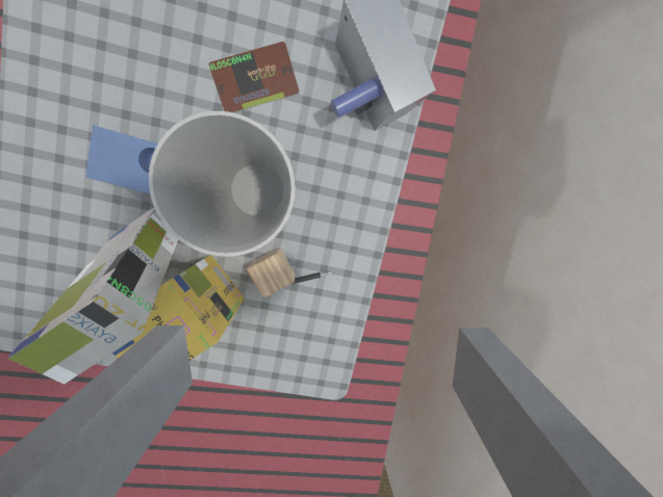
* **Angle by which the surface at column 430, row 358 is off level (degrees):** 90
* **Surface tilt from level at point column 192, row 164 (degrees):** 84
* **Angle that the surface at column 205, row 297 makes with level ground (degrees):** 90
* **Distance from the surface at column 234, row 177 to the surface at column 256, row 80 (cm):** 11
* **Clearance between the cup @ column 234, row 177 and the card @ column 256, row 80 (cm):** 6
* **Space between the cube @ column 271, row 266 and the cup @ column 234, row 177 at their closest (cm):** 3
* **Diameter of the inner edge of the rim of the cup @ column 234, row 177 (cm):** 9
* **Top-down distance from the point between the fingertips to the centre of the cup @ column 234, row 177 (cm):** 9
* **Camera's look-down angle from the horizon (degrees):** 79
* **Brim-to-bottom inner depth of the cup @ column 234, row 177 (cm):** 14
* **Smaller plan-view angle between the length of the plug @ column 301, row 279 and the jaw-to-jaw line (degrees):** 13
